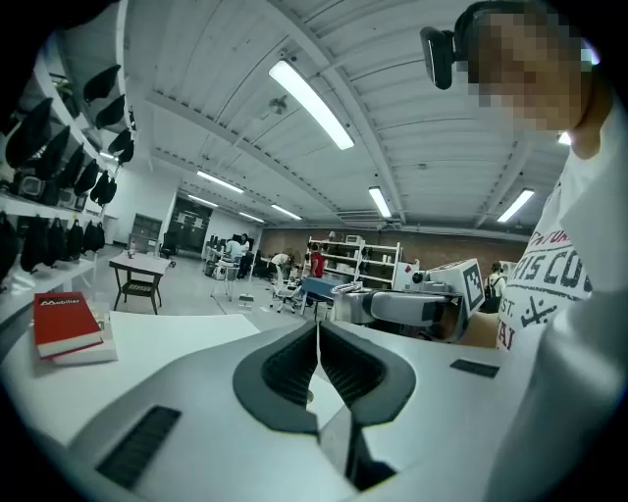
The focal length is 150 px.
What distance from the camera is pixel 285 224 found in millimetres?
5524

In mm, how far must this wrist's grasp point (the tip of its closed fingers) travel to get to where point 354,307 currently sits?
43

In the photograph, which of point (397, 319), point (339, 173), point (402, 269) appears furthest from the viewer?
point (402, 269)

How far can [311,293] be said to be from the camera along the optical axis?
2.84 meters

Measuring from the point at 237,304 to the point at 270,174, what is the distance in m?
2.94

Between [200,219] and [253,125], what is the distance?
4788 mm

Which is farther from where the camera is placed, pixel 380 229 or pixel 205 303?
pixel 380 229

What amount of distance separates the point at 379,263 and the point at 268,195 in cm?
386.4

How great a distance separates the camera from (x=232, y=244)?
3803 mm

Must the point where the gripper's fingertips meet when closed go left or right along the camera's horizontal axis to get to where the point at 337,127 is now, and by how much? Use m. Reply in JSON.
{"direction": "right", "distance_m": 0.221}

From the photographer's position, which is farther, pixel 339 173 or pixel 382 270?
pixel 382 270

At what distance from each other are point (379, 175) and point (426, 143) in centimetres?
107.4

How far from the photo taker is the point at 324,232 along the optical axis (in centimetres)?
514.5

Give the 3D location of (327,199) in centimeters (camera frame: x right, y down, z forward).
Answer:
(32.6, -136.8, 398.8)

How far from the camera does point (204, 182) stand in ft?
13.22

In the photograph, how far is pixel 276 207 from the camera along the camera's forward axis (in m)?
4.43

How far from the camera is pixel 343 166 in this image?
8.118 ft

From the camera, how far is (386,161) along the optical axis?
188.2 cm

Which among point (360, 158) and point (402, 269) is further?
point (402, 269)

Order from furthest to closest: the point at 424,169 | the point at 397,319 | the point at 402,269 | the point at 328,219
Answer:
the point at 328,219 > the point at 402,269 > the point at 424,169 > the point at 397,319

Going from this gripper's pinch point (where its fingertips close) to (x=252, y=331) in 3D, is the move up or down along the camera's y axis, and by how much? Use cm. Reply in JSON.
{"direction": "down", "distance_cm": 28.4}

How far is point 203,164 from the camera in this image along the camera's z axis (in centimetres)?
294.6

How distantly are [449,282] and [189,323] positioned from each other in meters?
0.75

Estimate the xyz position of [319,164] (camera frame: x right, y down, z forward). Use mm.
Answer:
(74, -1597, 2574)

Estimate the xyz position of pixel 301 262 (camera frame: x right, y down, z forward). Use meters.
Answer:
(-0.485, 0.481, 5.183)

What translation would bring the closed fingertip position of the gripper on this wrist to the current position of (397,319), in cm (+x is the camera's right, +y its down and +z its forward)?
(7.1, 1.4, 1.3)

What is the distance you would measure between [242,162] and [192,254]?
4097mm
